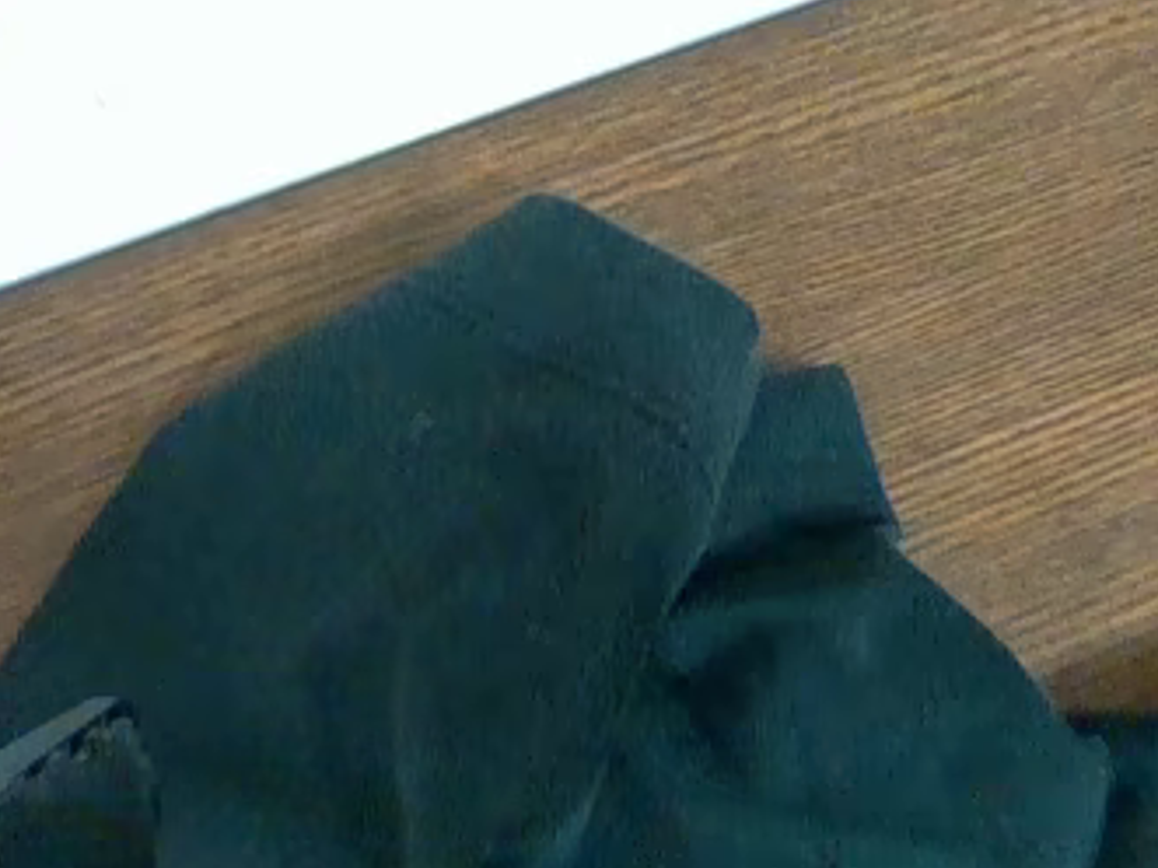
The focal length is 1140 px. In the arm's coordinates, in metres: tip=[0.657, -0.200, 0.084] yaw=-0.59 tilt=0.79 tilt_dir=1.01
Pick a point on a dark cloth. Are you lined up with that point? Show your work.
Dark cloth: pixel (585, 719)
Where the gripper would land if lowered straight down: (702, 751)
Offset right in the image ≈ -0.018 m
Offset up in the image ≈ 0.005 m
Image right, in the arm's axes = (cos(yaw), sin(yaw)) = (cos(-0.59), sin(-0.59)) = (0.831, -0.556)
Image up, in the arm's axes = (-sin(yaw), cos(yaw)) = (0.556, 0.831)
Move = offset right · image right + offset up · image up = -0.018 · (0.831, -0.556) + 0.005 · (0.556, 0.831) = (-0.012, 0.014) m
Goal = tip + move = (0.657, -0.200) + (-0.012, 0.014) = (0.645, -0.186) m
Distance to move = √((-0.012)² + 0.014²) = 0.018 m
Lined up (within 0.02 m)? 0.018 < 0.02, so yes
